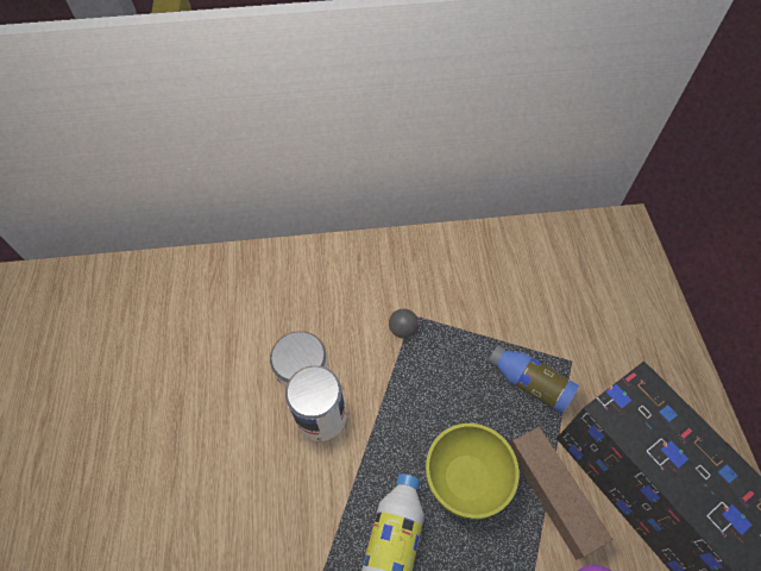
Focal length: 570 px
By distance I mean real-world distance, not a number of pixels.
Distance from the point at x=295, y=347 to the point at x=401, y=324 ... 16.4 cm
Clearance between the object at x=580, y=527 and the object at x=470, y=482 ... 1.2 cm
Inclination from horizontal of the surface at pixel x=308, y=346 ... 0 degrees
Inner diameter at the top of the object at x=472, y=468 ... 11.2 cm
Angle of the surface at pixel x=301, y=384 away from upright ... 90 degrees
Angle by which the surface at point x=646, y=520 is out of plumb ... 0 degrees
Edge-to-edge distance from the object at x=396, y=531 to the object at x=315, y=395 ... 10.6 cm
